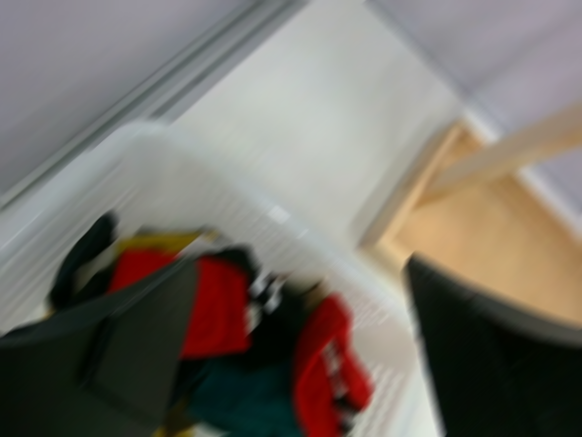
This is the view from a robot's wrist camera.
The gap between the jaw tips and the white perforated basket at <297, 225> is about 17 cm.
